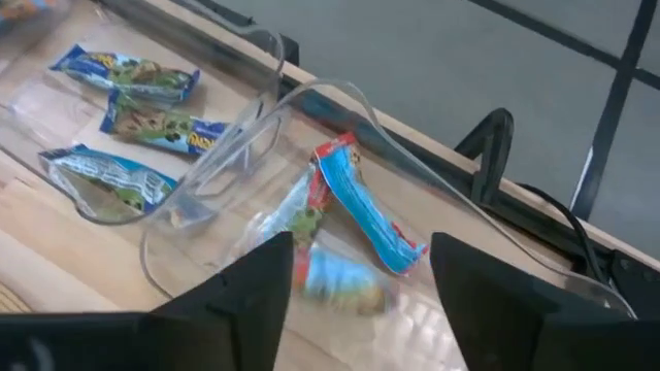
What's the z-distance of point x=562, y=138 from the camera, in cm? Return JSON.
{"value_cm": 134.3}
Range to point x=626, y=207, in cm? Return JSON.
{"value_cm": 126.5}
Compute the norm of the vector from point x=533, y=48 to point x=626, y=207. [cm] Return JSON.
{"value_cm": 76.1}
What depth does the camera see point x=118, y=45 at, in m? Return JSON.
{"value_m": 0.344}
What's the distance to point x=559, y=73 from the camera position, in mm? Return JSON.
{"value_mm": 1449}
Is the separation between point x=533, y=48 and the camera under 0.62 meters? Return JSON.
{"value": false}
